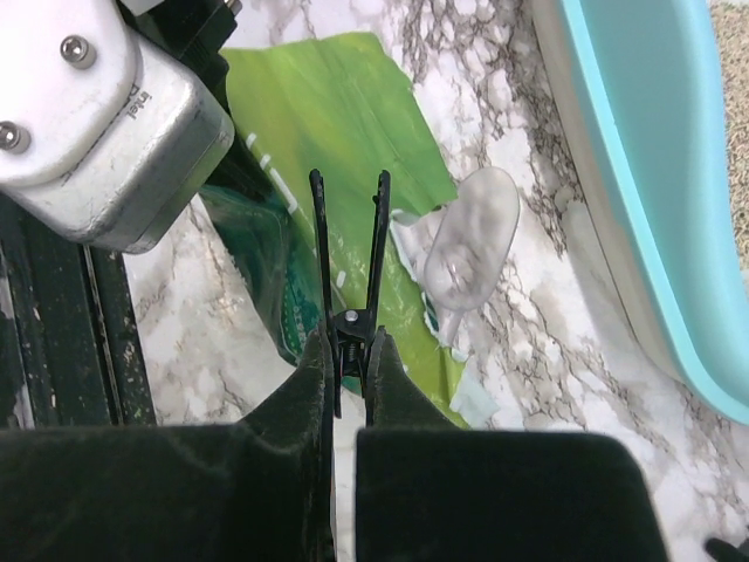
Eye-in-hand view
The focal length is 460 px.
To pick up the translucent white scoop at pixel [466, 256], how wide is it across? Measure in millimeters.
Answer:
It's about 64 mm across.
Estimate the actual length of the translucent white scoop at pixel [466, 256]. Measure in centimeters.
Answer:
I'd put the translucent white scoop at pixel [466, 256] at 13.7 cm.
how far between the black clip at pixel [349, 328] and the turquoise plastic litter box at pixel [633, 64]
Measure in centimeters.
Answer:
Approximately 29.1 cm.
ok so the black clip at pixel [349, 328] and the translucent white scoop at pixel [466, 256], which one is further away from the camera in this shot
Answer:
The translucent white scoop.
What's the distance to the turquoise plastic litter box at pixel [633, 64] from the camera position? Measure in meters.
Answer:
I'd estimate 0.303 m.
